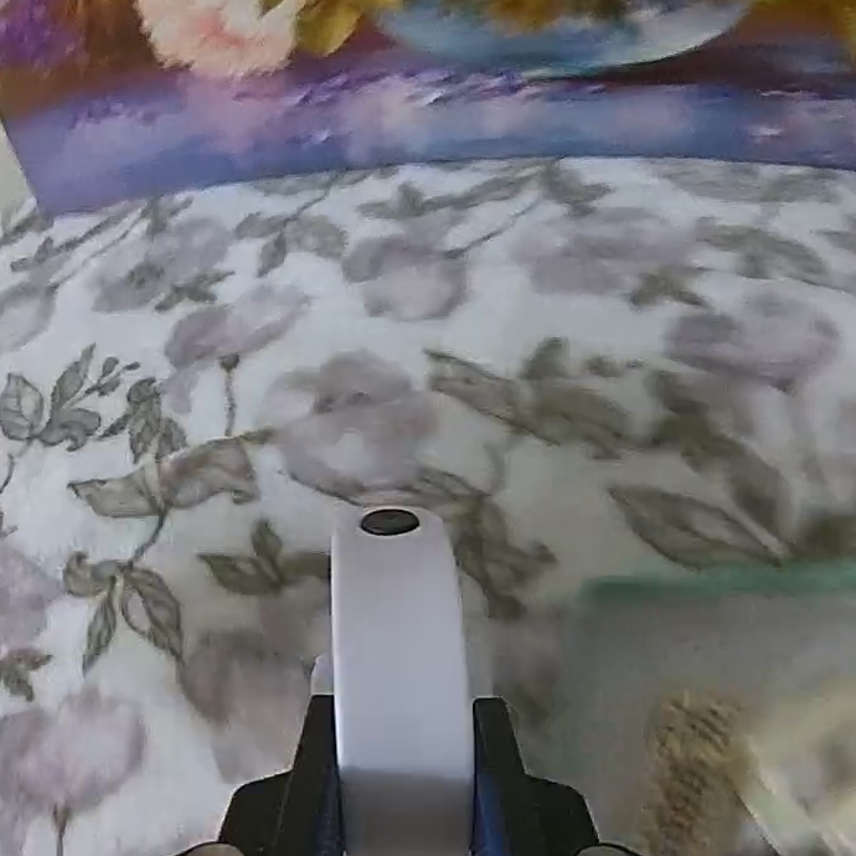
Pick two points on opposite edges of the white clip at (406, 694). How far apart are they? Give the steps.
Real size ≈ 1.9 cm
Opposite edges: (335, 699), (468, 691)
Size in the image = √((468 - 335)² + (699 - 691)²) = 133 px
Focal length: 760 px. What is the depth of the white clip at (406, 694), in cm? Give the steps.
Depth = focal length · real size / size in the image = 760 · 1.9 / 133 = 10.9 cm
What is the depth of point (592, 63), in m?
0.295
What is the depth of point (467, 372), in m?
0.279
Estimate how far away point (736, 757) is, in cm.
18.0
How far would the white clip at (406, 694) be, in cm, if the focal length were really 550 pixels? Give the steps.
Depth = focal length · real size / size in the image = 550 · 1.9 / 133 = 7.9 cm
